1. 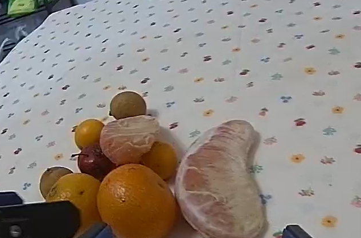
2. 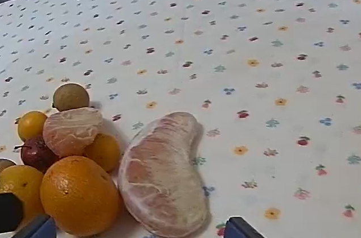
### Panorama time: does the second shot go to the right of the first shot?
yes

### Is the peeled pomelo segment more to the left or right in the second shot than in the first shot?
left

